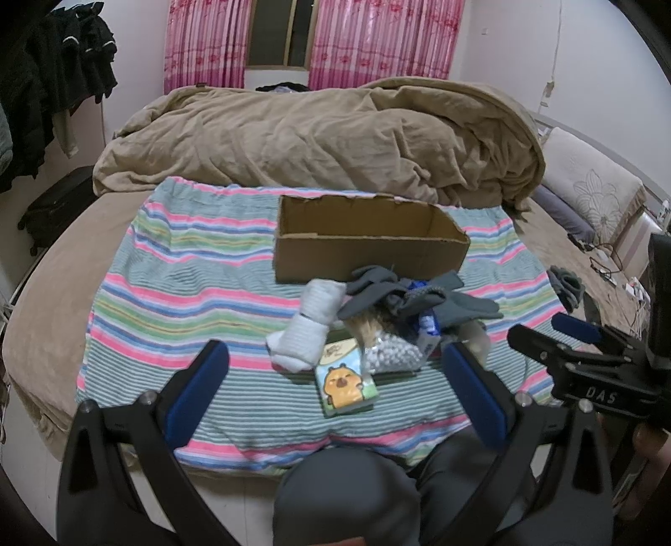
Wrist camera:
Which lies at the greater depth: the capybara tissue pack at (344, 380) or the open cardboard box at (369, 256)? The open cardboard box
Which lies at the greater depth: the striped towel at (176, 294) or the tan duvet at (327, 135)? The tan duvet
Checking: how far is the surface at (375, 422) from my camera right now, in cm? 19.9 cm
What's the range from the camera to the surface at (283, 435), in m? 0.182 m
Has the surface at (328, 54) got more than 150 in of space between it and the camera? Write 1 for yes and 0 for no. 0
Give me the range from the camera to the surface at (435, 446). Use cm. 21.1 cm
